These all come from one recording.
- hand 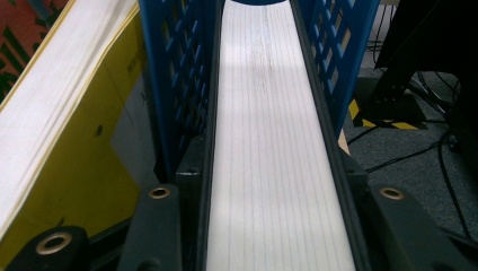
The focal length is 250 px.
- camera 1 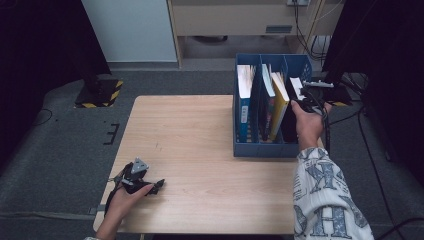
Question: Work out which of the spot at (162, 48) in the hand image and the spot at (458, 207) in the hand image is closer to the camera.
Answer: spot at (162, 48) in the hand image

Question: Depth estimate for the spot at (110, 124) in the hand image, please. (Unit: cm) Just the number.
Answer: 8.1

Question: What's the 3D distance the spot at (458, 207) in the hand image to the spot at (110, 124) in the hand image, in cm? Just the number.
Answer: 121.4

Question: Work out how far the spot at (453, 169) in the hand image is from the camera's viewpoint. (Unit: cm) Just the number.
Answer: 99.7

